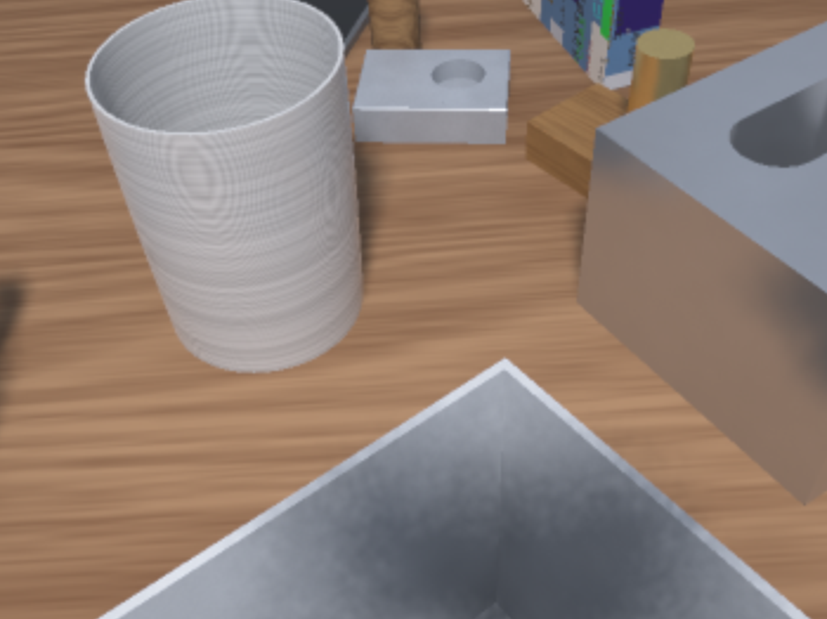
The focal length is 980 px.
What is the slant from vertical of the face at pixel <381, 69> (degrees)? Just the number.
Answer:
90
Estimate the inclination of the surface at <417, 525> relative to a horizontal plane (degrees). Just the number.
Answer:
90
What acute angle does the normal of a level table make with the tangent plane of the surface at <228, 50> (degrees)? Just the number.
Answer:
1
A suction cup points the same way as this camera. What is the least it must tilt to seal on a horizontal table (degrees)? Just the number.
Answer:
44
